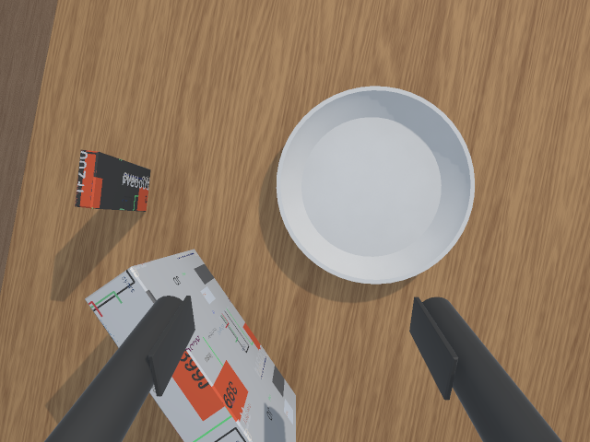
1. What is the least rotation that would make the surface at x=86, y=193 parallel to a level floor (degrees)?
~0 deg
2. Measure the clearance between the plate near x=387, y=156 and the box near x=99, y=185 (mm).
~97 mm
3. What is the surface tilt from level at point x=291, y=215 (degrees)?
~40 deg
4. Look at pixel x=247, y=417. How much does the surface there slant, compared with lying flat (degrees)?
~90 deg
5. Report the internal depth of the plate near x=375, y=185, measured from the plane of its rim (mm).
~12 mm
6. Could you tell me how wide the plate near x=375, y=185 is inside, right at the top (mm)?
~134 mm
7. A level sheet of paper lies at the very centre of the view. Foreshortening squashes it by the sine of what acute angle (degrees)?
~90 deg
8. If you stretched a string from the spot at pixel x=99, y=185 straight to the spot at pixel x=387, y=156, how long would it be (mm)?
~191 mm
